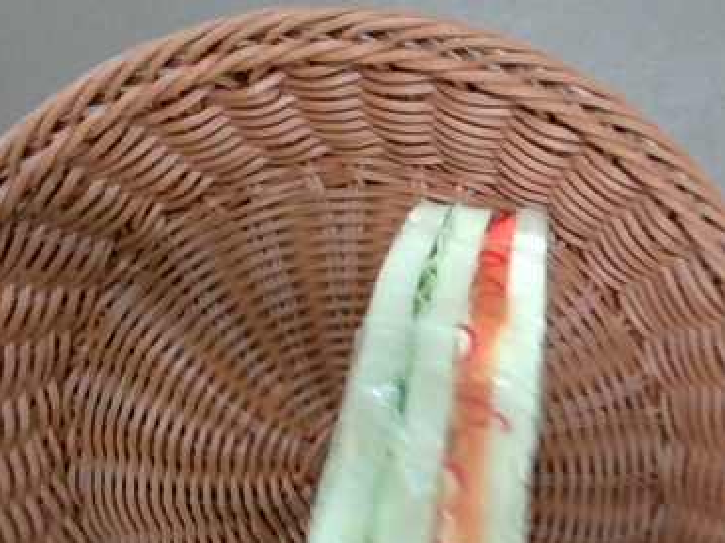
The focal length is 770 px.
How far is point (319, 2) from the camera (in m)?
0.27
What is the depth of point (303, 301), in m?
0.27
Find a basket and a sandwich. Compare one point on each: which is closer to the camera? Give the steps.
Basket: at (93, 366), depth ≈ 27.6 cm
Sandwich: at (431, 447), depth ≈ 19.4 cm
Comparison: 19.4 < 27.6
Closer to the camera: sandwich
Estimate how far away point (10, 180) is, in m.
0.22
